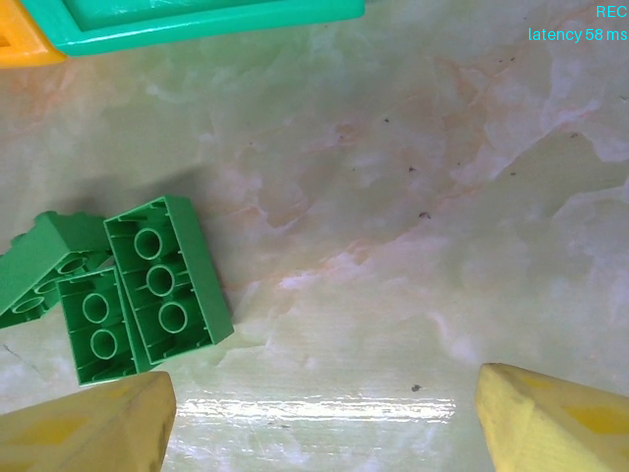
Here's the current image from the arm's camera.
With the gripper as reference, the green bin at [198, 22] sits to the left.
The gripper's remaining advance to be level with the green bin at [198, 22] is 8.6 cm.
